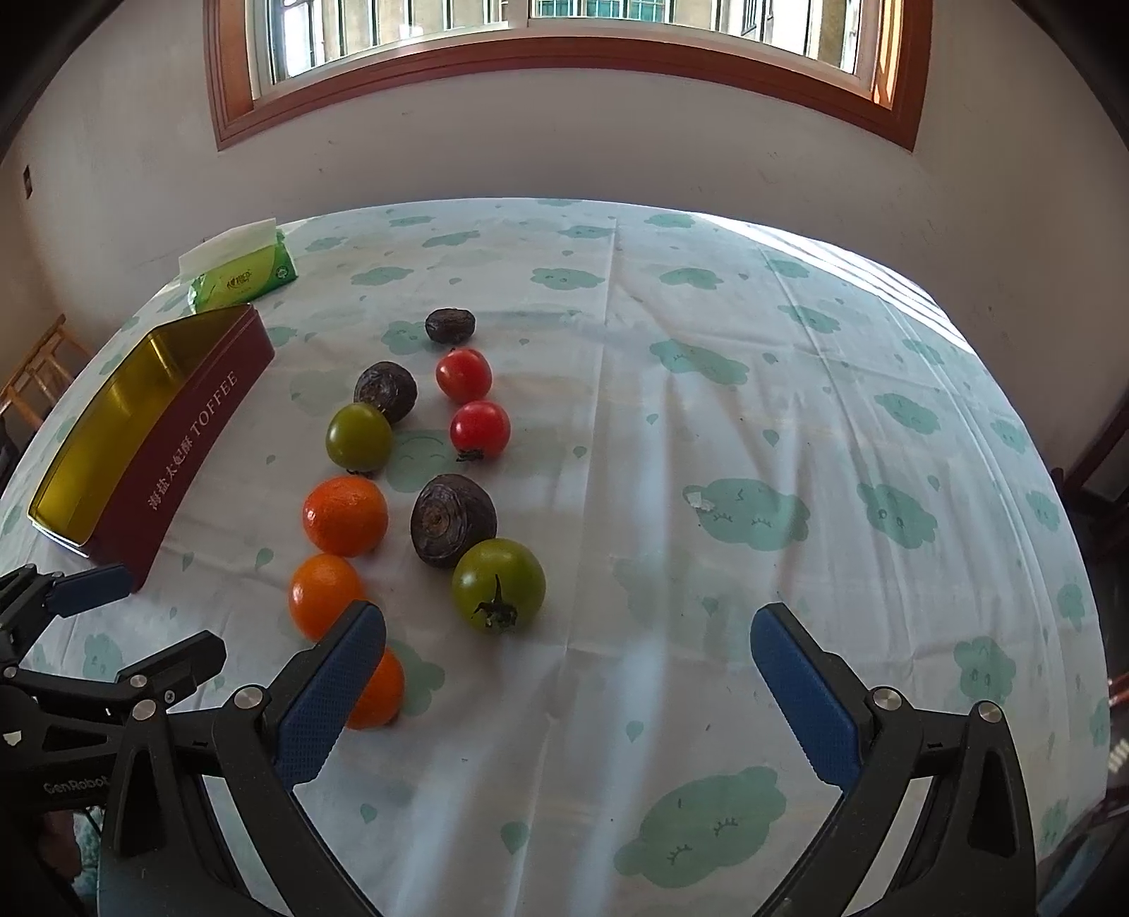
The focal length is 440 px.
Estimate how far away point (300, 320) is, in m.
0.33
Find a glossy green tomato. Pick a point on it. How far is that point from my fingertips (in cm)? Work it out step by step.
Where the fingertips would meet: pixel (569, 597), depth: about 12.9 cm
Glossy green tomato: pixel (499, 578), depth: about 15.0 cm
Ahead = object depth - fingertip depth = 15.0 - 12.9 = 2.1 cm
Right of the fingertips: about -2.4 cm
Down from the fingertips: about -0.1 cm
Total distance = sqrt(ahead^2 + right^2 + down^2) = sqrt(2.1^2 + (-2.4)^2 + (-0.1)^2) = 3.2 cm
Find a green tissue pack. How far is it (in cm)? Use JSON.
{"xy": [245, 262], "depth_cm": 34.0}
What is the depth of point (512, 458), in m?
0.23
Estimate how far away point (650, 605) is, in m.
0.18
